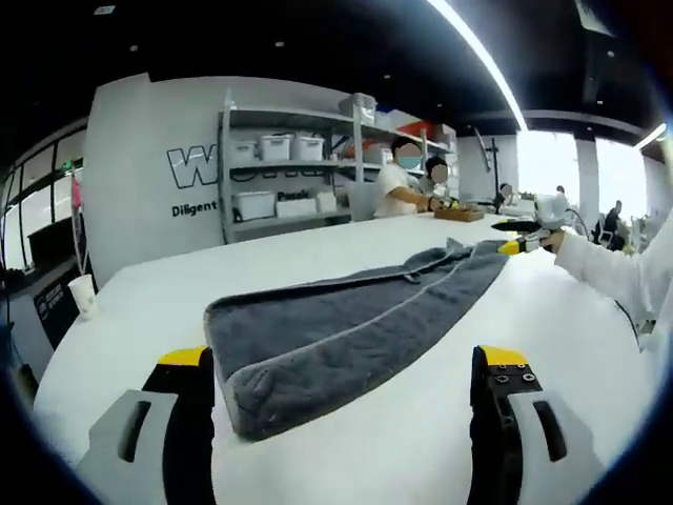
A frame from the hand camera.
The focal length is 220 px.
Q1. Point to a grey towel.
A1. [358, 316]

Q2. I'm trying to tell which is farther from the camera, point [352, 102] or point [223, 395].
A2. point [352, 102]

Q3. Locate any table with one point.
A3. [158, 289]

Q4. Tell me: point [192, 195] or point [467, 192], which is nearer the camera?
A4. point [192, 195]

